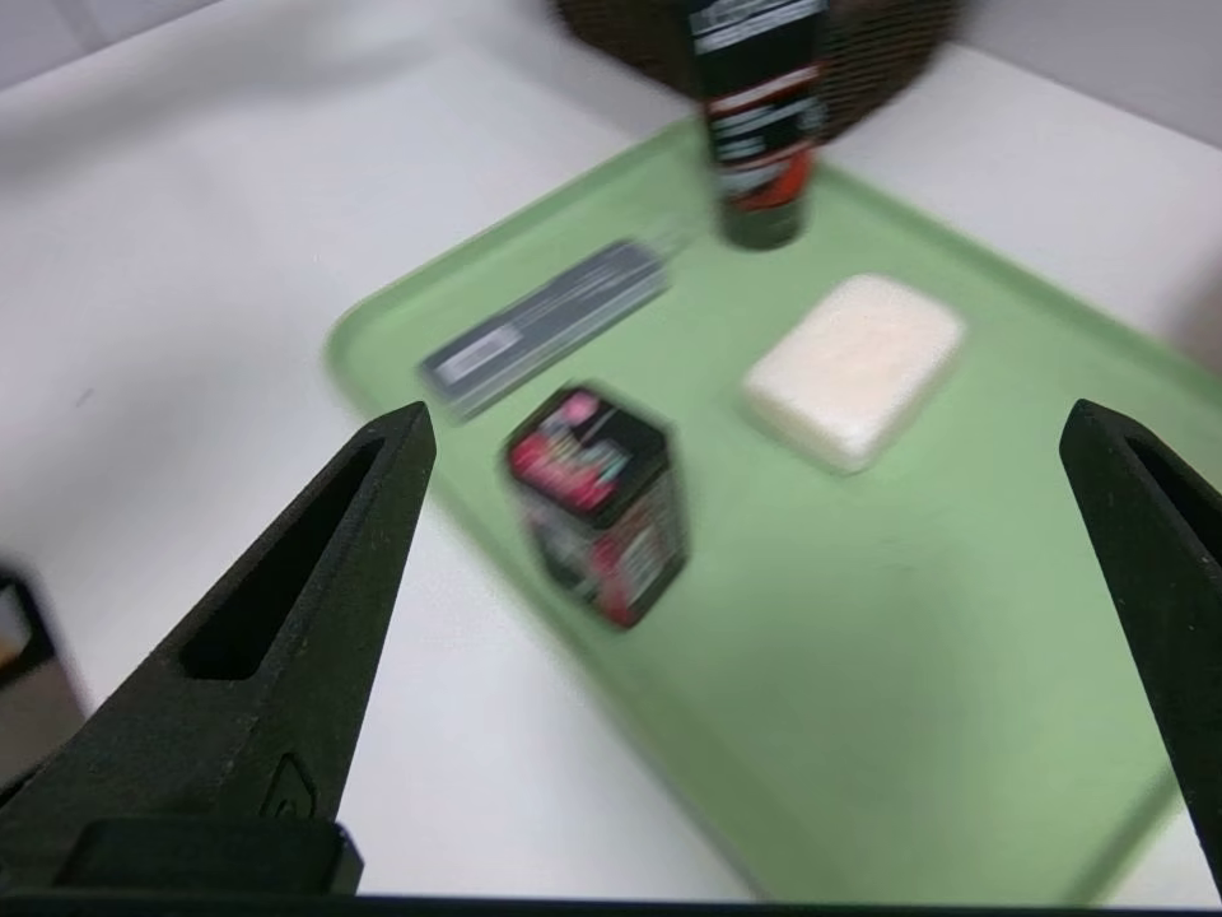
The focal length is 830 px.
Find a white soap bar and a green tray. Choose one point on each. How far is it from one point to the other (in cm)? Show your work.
White soap bar: at (853, 368), depth: about 33.5 cm
Green tray: at (948, 573), depth: about 31.0 cm
Difference across the image: about 8.5 cm
Depth difference = 33.5 - 31.0 = 2.5 cm
Total distance = sqrt(difference across the image^2 + depth difference^2) = sqrt(8.5^2 + 2.5^2) = 8.9 cm
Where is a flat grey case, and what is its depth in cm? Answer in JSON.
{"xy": [546, 325], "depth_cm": 38.1}
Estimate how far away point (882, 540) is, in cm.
32.1
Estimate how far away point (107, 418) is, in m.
0.375
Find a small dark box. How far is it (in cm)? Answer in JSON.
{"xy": [597, 503], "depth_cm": 24.1}
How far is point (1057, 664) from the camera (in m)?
0.286
